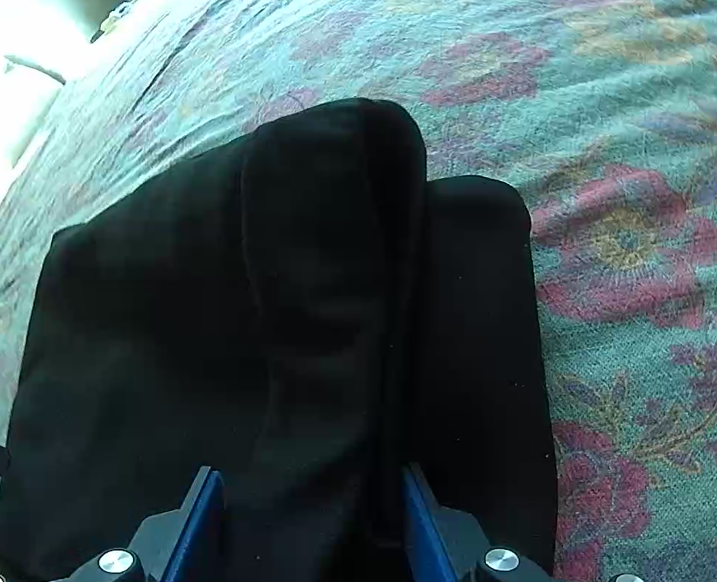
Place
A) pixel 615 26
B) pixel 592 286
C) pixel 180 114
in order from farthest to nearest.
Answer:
pixel 180 114
pixel 615 26
pixel 592 286

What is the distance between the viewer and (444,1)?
0.973 ft

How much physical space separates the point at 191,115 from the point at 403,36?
20.6 cm

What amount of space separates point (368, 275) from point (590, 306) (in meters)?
0.084

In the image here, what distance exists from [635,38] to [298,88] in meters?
0.228

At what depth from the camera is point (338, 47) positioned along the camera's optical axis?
312 mm

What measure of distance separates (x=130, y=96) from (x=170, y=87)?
18.0 cm

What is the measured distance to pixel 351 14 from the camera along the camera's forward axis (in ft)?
1.094

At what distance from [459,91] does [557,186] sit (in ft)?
0.294

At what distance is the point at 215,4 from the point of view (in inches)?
23.26

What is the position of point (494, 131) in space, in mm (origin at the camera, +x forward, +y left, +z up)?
(214, -69, 82)

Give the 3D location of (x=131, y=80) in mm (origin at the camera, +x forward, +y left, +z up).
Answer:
(650, 373, 378)

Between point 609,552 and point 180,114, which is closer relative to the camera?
point 609,552

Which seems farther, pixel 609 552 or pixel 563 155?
pixel 563 155

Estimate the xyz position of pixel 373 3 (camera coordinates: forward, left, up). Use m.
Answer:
(0.331, -0.019, 0.247)

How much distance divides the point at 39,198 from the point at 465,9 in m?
0.761

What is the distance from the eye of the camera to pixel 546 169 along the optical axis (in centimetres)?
18.9

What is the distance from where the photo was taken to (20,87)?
1284 mm

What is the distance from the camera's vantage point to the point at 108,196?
0.402 metres

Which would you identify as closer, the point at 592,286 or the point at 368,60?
the point at 592,286

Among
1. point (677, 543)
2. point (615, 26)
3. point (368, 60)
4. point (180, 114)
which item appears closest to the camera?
point (677, 543)

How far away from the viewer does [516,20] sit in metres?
0.250

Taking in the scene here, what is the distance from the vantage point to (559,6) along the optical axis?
23.9 cm
